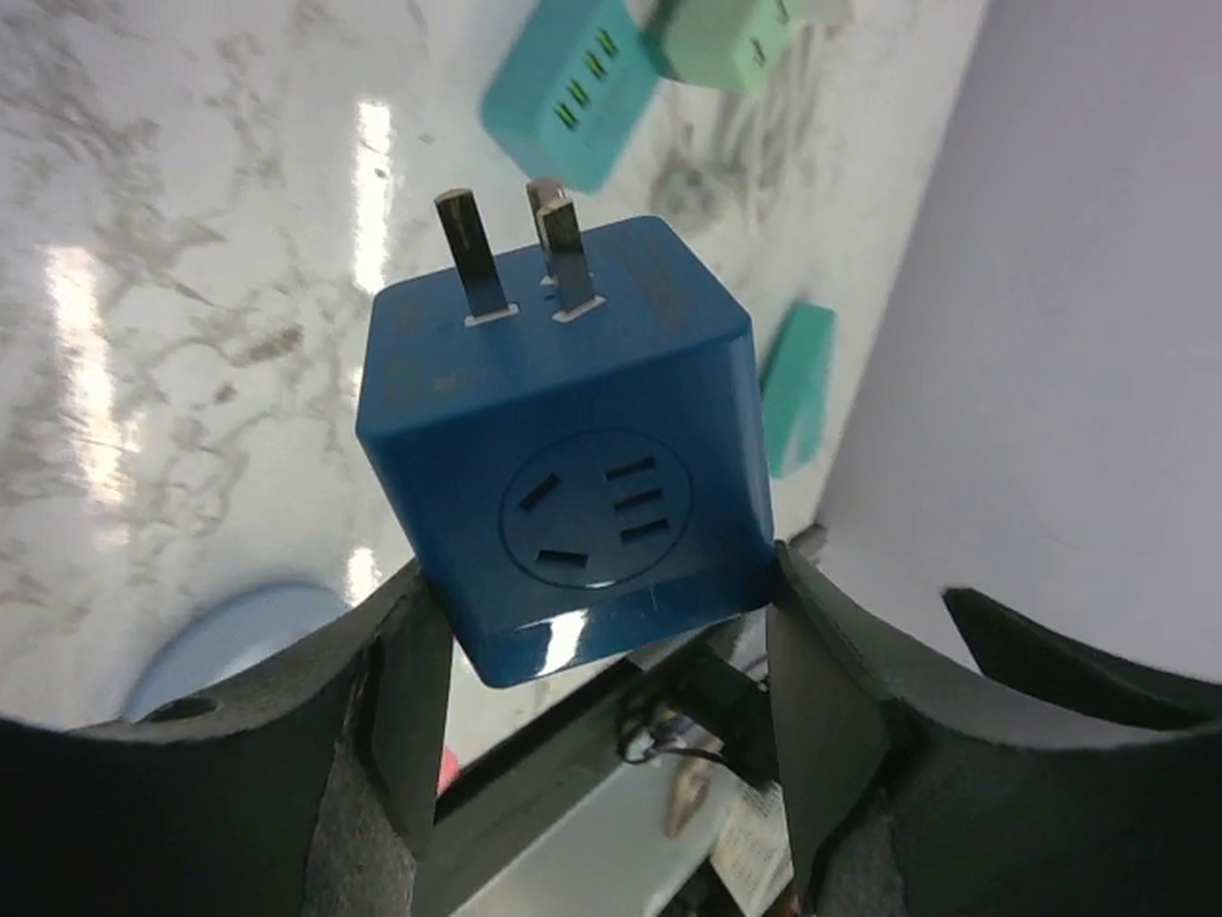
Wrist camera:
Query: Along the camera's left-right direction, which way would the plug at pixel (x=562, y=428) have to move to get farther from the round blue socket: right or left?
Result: Right
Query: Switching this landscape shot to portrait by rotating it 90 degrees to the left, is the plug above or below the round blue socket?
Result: Above
